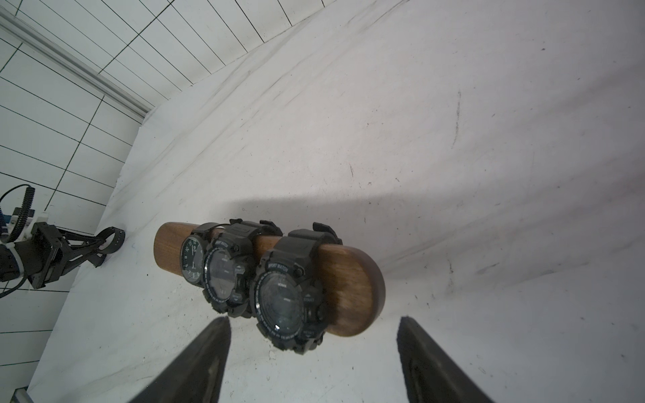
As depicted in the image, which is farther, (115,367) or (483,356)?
(115,367)

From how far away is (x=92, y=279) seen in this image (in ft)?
1.809

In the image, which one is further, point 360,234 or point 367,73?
point 367,73

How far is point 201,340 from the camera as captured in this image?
7.8 cm

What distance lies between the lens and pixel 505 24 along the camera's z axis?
0.178 meters

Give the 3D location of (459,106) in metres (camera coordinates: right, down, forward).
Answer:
(0.117, -0.071, 0.181)

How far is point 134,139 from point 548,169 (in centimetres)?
95.4

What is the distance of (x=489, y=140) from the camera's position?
0.162 meters

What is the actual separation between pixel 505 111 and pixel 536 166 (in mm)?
44

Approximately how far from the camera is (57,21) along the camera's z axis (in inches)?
17.55

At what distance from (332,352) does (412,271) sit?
0.091m

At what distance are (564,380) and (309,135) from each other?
0.261 meters

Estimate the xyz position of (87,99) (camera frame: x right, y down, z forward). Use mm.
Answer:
(-608, -254, 605)

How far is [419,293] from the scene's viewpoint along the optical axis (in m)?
0.163

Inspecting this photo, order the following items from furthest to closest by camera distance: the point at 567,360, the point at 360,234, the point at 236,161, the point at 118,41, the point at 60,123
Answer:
the point at 60,123 > the point at 118,41 > the point at 236,161 > the point at 360,234 > the point at 567,360

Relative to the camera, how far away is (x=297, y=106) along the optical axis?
302 mm

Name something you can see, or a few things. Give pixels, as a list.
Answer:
- stand [352, 279]

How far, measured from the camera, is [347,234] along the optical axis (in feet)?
0.681
